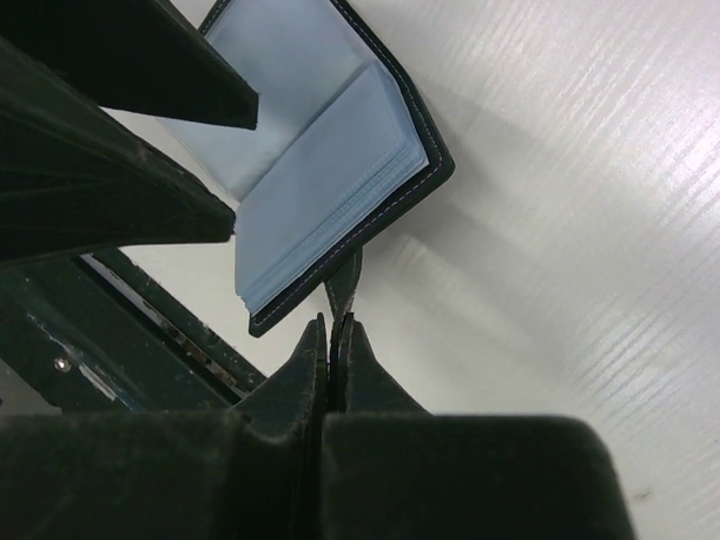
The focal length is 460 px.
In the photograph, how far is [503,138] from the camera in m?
0.183

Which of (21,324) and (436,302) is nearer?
(436,302)

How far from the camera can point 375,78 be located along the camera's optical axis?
0.181 m

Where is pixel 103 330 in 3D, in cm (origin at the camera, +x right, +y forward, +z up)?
(-17.2, 30.6, -4.1)

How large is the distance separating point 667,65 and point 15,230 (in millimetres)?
206

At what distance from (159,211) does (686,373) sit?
0.650ft

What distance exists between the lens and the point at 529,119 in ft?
0.585

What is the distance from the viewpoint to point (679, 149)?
0.163 metres

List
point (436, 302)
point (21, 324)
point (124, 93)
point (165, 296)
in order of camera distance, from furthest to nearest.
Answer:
point (21, 324) → point (165, 296) → point (436, 302) → point (124, 93)

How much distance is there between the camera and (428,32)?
184 mm

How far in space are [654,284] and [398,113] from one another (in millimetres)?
117

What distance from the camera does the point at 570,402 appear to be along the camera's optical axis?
0.655ft

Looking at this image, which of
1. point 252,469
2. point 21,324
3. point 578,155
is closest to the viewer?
point 252,469

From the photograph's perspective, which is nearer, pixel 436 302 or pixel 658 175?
pixel 658 175

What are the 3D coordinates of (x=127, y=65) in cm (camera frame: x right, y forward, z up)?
(-7.3, 14.3, 6.4)

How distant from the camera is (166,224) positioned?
0.419 ft

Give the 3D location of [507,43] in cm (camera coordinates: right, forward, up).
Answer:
(5.6, 17.5, 8.6)

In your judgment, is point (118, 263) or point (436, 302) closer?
point (436, 302)

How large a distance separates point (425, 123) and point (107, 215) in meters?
0.103

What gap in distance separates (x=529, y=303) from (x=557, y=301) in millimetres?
11

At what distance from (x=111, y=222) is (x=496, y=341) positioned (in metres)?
0.158

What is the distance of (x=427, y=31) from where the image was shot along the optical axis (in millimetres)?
184

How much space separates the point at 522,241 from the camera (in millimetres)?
191
